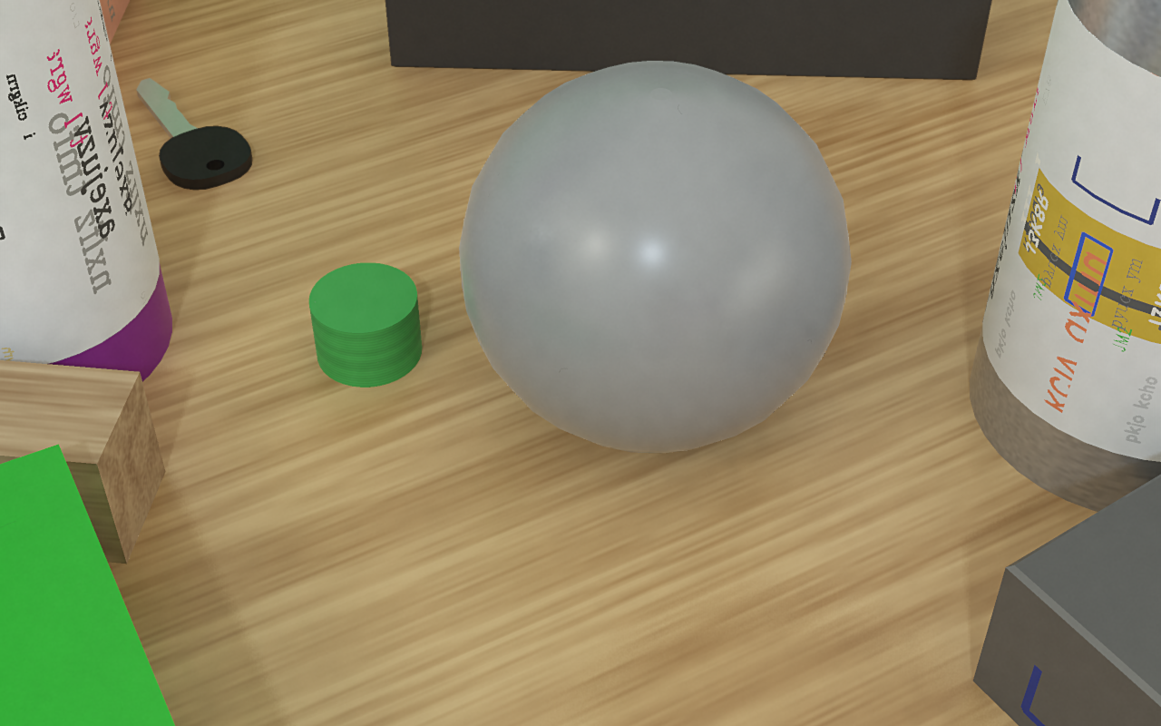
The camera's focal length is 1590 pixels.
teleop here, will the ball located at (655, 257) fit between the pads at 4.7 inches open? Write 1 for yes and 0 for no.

1

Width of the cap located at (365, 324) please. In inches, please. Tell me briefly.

I'd estimate 0.8 inches.

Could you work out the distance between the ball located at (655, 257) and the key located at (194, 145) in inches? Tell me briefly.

The distance is about 6.0 inches.

